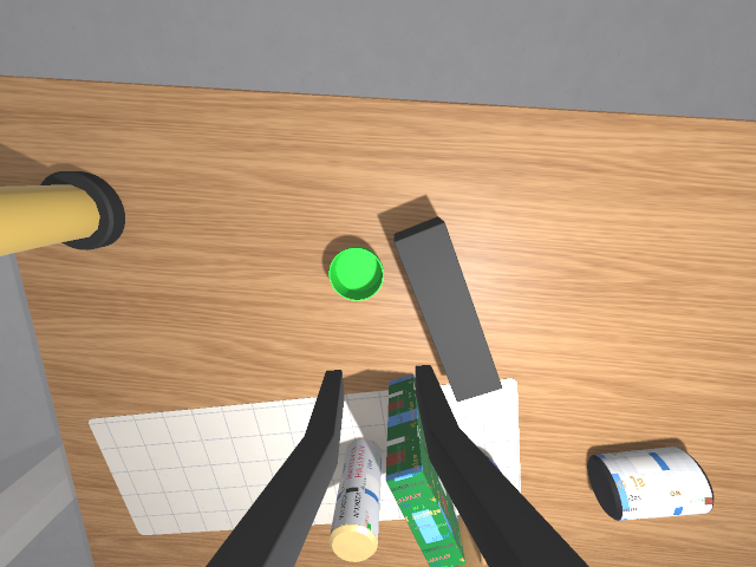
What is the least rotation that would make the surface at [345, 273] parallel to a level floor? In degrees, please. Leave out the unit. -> 0
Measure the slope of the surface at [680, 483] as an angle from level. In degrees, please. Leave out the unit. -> 43
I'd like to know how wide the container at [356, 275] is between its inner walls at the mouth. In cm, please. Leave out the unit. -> 6
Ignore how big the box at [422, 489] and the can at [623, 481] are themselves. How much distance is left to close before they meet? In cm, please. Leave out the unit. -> 19
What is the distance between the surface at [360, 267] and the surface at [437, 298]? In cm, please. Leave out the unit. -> 10
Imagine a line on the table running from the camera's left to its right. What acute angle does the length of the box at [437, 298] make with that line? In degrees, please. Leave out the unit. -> 68
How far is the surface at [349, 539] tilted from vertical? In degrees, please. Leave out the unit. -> 90
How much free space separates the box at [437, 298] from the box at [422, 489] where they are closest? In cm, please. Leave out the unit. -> 4
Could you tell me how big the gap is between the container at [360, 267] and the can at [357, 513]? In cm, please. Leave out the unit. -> 22
